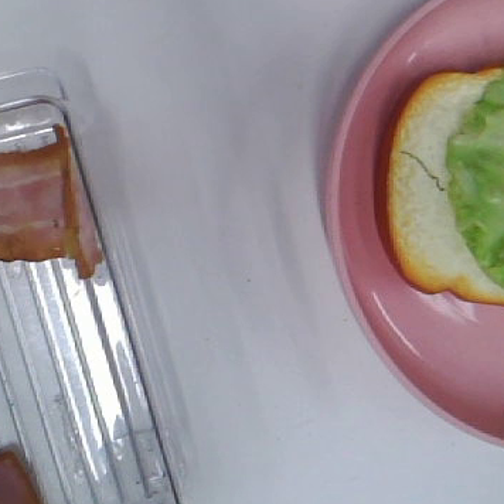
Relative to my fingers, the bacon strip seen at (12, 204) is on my left.
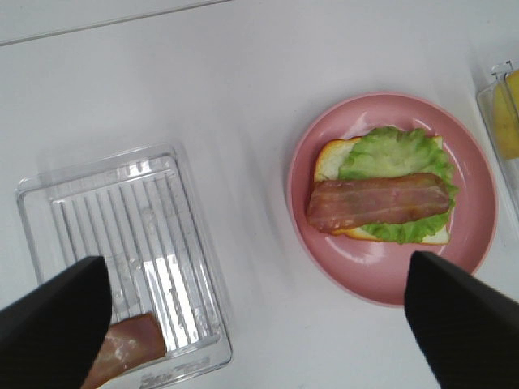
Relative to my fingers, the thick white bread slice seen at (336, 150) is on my right.
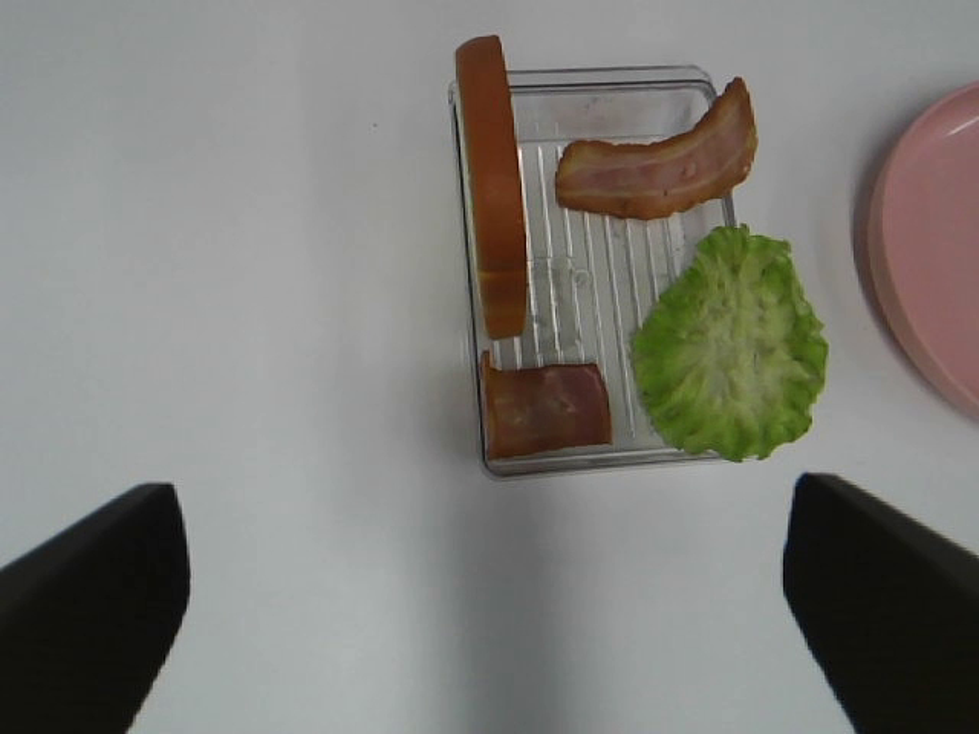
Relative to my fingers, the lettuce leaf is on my right.
